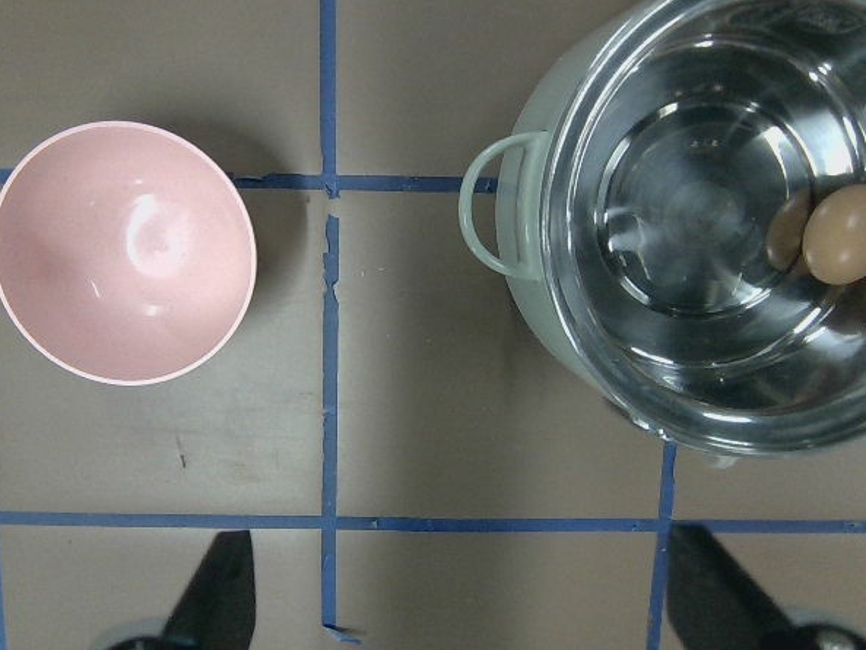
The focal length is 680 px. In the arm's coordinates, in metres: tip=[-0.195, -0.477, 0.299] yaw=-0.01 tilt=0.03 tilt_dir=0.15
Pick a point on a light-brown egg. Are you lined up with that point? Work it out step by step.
Light-brown egg: pixel (834, 232)
Where the gripper would land: (413, 339)
Error right in the image ≈ 0.240 m
Error up in the image ≈ 0.066 m
Image right, in the arm's axes = (cos(yaw), sin(yaw)) = (cos(-0.01), sin(-0.01)) = (1.000, -0.010)
Image up, in the arm's axes = (-sin(yaw), cos(yaw)) = (0.010, 1.000)
Move = error right * image right + error up * image up = 0.240 * (1.000, -0.010) + 0.066 * (0.010, 1.000) = (0.241, 0.064) m
New position = tip + move = (-0.195, -0.477) + (0.241, 0.064) = (0.046, -0.413) m
Length of the move = sqrt(0.241^2 + 0.064^2) = 0.249 m
Lined up (within 0.02 m)? 0.249 >= 0.02, so no
